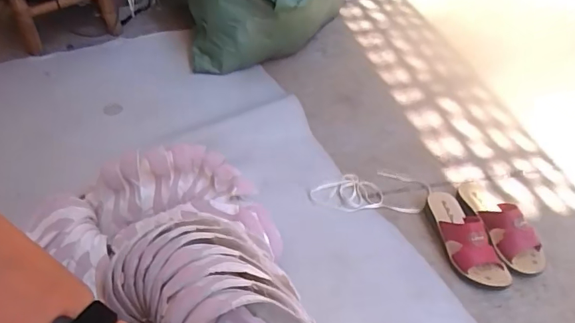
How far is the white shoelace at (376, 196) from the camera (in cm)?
103.8
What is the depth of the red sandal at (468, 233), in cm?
91.2
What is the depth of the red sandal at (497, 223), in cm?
93.8
